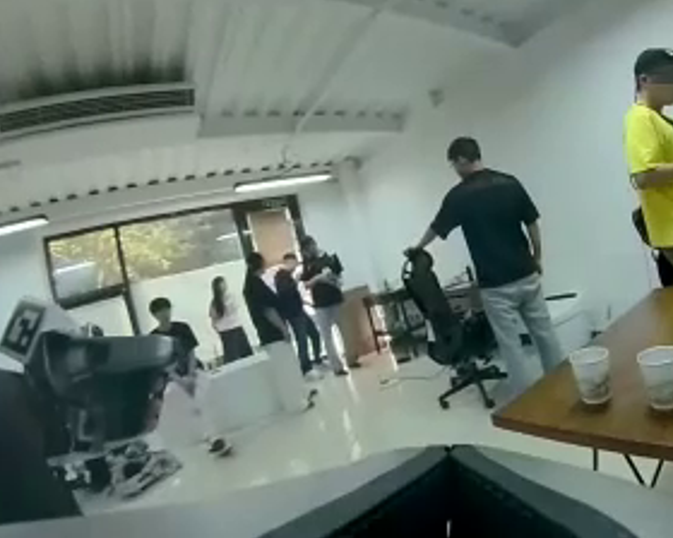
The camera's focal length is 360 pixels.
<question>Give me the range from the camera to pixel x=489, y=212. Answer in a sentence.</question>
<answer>That's 1.84 m.</answer>
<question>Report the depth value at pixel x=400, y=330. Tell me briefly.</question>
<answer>About 4.51 m from the camera.</answer>
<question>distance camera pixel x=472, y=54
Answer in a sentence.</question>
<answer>Its depth is about 2.89 m.</answer>
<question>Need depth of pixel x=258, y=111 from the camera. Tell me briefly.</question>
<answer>Around 3.50 m.</answer>
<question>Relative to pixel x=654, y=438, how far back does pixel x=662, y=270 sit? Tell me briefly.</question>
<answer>Close to 1.00 m.</answer>
